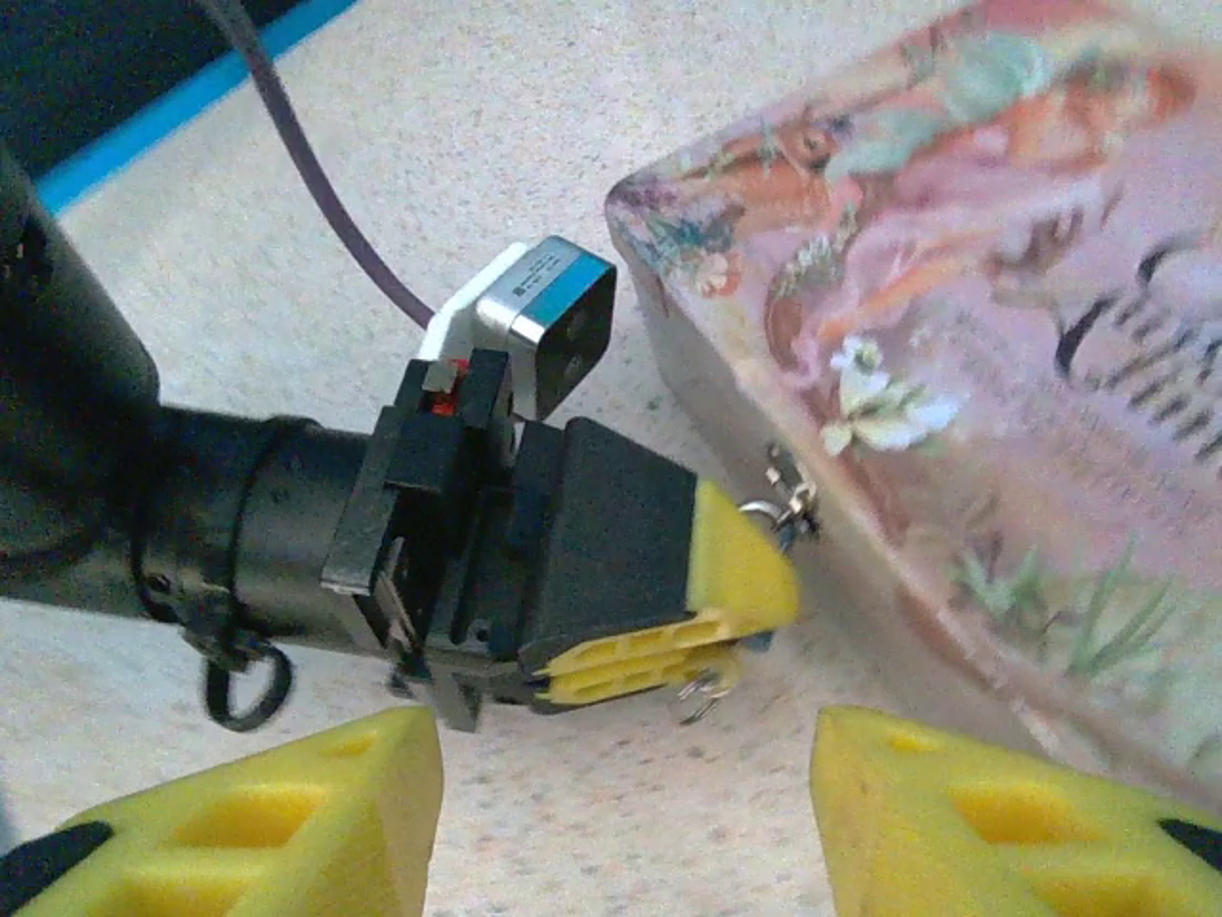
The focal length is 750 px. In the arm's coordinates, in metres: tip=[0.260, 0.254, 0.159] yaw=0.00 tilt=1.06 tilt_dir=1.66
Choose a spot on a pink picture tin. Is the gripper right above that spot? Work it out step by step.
Pink picture tin: at (953, 304)
Going straight down, the gripper lands at: (714, 868)
Offset right in the picture ≈ 0.081 m
Offset up in the picture ≈ 0.122 m
Picture right, in the arm's axes = (cos(yaw), sin(yaw)) = (cos(0.00), sin(0.00)) = (1.000, 0.000)
Picture up, in the arm's axes = (-sin(yaw), cos(yaw)) = (0.000, 1.000)
Move = offset right × picture right + offset up × picture up = 0.081 × (1.000, 0.000) + 0.122 × (0.000, 1.000) = (0.081, 0.122) m
Goal = tip + move = (0.260, 0.254) + (0.081, 0.122) = (0.341, 0.376) m
Distance to move = √(0.081² + 0.122²) = 0.146 m
Lined up (within 0.02 m)? 0.146 ≥ 0.02, so no
